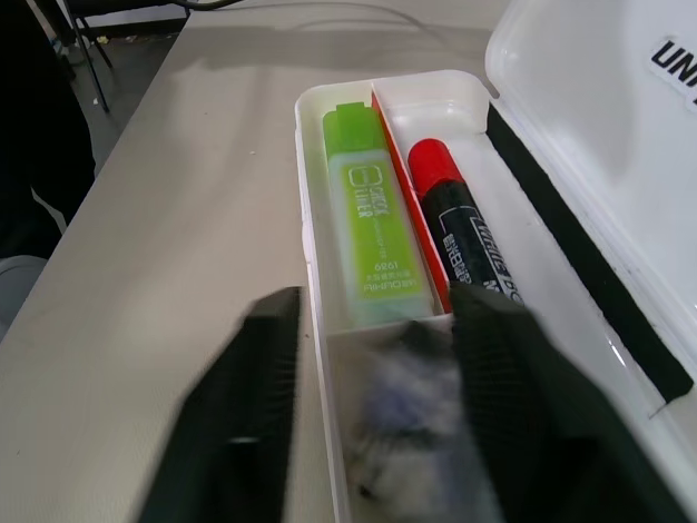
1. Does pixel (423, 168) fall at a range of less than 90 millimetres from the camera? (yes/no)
No.
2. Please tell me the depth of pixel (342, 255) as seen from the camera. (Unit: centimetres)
14.8 centimetres.
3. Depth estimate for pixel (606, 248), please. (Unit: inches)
5.4 inches.
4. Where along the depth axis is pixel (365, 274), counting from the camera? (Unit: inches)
5.5 inches.
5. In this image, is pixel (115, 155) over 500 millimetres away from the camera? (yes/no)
No.
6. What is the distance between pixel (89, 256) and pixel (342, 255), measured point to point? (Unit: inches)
4.2 inches.
